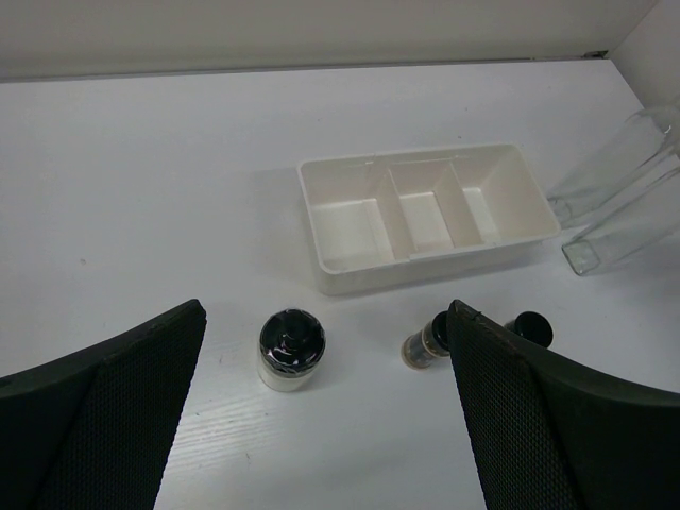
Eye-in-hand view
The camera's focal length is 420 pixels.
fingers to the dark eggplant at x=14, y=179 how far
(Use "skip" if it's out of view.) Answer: skip
